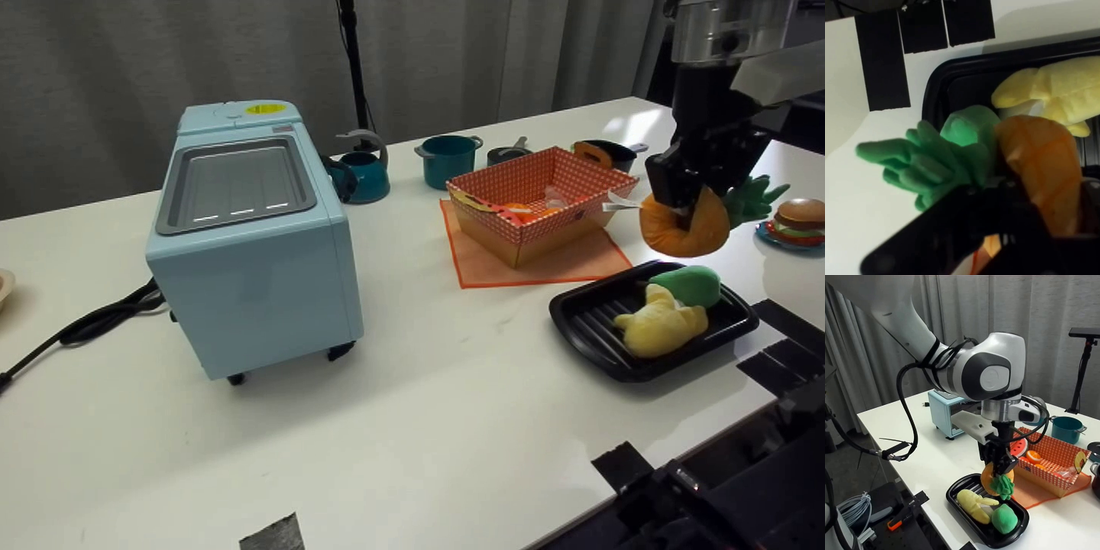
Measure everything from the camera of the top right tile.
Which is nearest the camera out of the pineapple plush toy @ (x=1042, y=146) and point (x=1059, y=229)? Point (x=1059, y=229).
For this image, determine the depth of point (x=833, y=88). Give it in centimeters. Roughly 34.2 centimeters.
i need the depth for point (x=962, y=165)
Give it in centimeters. Roughly 14.6 centimeters.
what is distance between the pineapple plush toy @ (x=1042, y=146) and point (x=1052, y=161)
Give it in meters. Roughly 0.009 meters.
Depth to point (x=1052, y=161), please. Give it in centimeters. Roughly 13.1 centimeters.
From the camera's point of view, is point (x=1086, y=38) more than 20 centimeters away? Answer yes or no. Yes.
